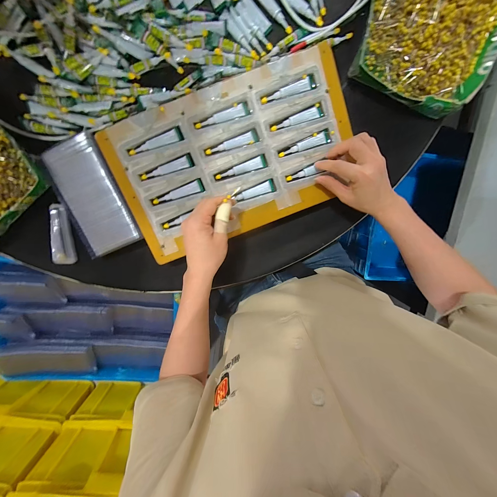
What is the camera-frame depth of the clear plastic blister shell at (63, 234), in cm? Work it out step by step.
Opposite edges: (55, 203), (65, 265)
Physical size across the line of sight ≈ 11.1 cm
Size in the image = sqrt((65 - 55)^2 + (265 - 203)^2) = 63 px
Focal length ≈ 220 px
Depth = focal length * physical size / size in the image = 220 * 11.1 / 63 = 38.8 cm
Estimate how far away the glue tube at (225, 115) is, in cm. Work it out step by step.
Opposite edges: (193, 125), (248, 107)
Physical size across the line of sight ≈ 9.2 cm
Size in the image = sqrt((248 - 193)^2 + (125 - 107)^2) = 58 px
Depth = focal length * physical size / size in the image = 220 * 9.2 / 58 = 34.9 cm
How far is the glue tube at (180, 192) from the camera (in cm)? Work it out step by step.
Opposite edges: (150, 202), (203, 184)
Physical size across the line of sight ≈ 9.2 cm
Size in the image = sqrt((203 - 150)^2 + (202 - 184)^2) = 56 px
Depth = focal length * physical size / size in the image = 220 * 9.2 / 56 = 36.1 cm
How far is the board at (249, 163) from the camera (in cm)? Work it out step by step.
Opposite edges: (124, 199), (347, 112)
Physical size across the line of sight ≈ 39.3 cm
Size in the image = sqrt((347 - 124)^2 + (199 - 112)^2) = 239 px
Depth = focal length * physical size / size in the image = 220 * 39.3 / 239 = 36.2 cm
